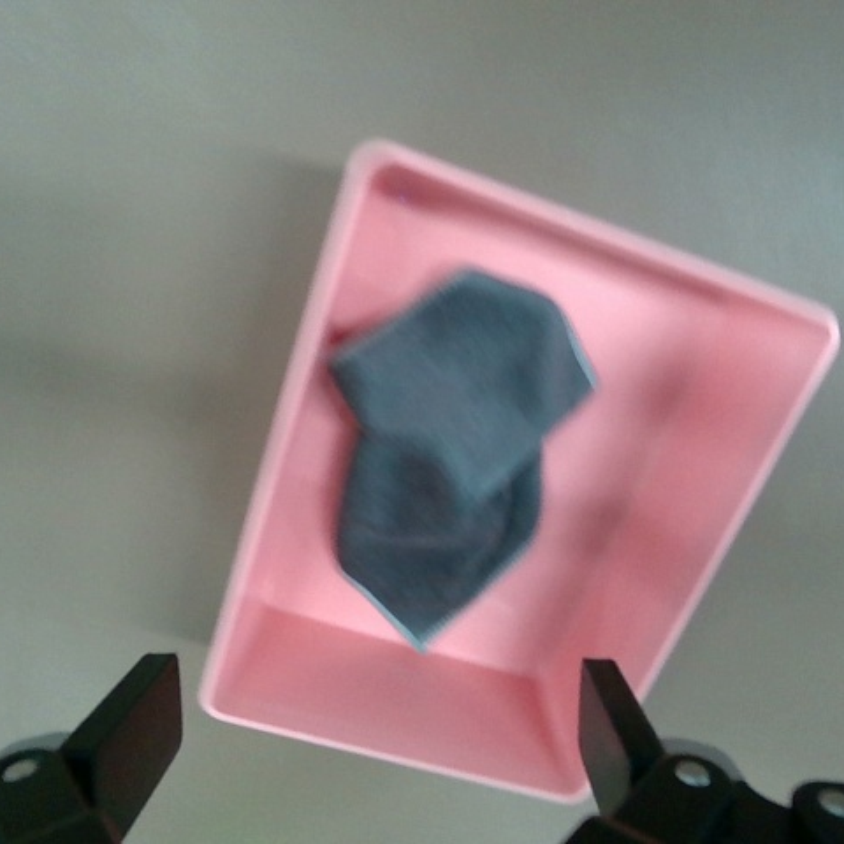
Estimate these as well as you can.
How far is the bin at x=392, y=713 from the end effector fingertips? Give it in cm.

29.8

